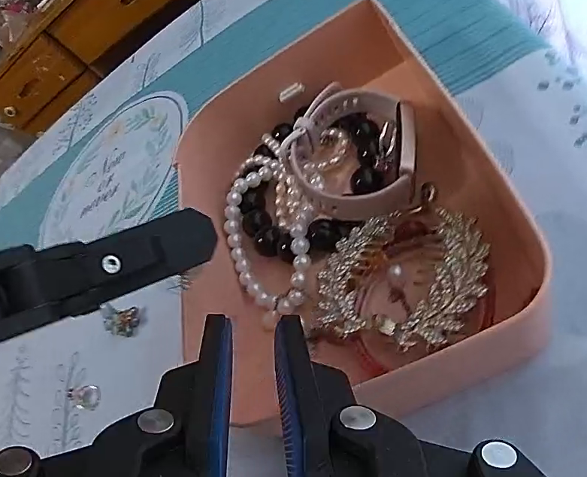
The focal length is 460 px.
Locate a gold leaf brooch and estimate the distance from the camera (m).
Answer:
(406, 287), 0.179 m

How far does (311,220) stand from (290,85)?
0.280 feet

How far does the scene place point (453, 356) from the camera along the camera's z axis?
120 mm

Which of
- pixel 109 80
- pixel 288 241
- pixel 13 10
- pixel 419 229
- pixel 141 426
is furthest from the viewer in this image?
pixel 13 10

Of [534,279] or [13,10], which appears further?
[13,10]

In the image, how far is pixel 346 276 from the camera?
7.20 inches

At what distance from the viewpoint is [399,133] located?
0.189 metres

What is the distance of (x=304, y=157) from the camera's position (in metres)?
0.207

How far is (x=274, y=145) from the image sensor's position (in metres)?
0.237

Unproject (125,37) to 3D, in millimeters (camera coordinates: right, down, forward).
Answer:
(-393, -481, 974)

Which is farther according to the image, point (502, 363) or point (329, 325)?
point (329, 325)

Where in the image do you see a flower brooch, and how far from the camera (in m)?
[122,320], 0.265 m

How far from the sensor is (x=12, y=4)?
112.0 centimetres

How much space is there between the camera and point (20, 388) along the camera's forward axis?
1.008 ft

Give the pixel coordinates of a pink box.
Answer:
[487,184]

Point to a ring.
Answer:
(86,396)

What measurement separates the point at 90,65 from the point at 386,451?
1185mm

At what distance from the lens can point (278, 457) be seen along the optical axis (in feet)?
0.576

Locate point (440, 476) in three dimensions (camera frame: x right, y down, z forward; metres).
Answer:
(0.027, 0.042, 0.071)

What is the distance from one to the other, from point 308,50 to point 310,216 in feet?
0.303

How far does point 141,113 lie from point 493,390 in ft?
1.262
